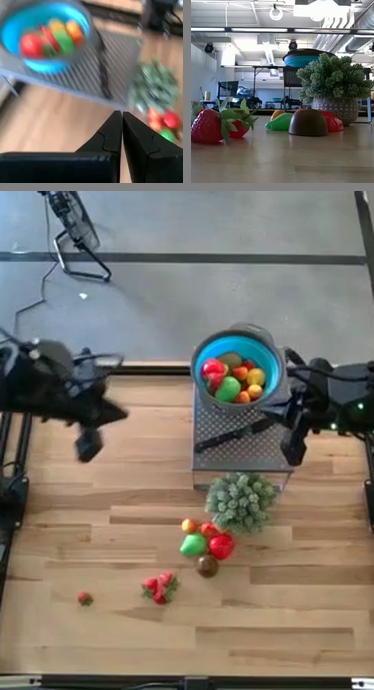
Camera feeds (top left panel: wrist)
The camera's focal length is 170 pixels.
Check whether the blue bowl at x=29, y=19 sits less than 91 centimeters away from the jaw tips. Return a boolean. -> true
